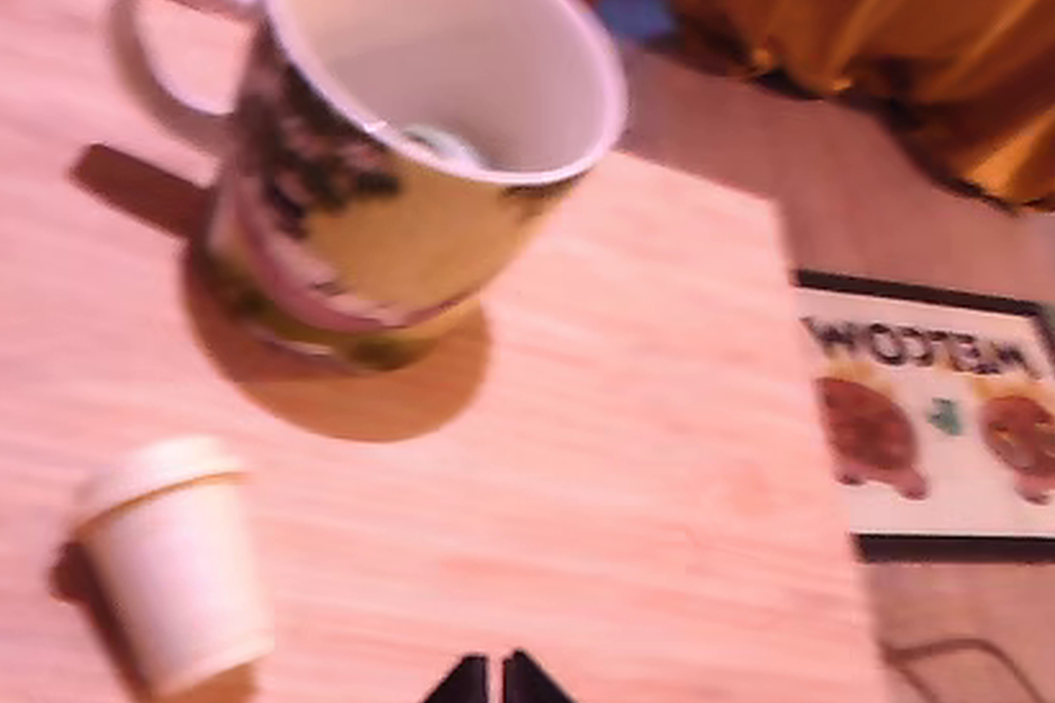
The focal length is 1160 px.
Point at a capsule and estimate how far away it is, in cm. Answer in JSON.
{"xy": [175, 563], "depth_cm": 21.4}
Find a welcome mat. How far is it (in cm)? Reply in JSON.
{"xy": [953, 411], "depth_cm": 163.1}
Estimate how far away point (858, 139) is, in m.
1.902
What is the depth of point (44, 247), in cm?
27.3
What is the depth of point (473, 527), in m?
0.282
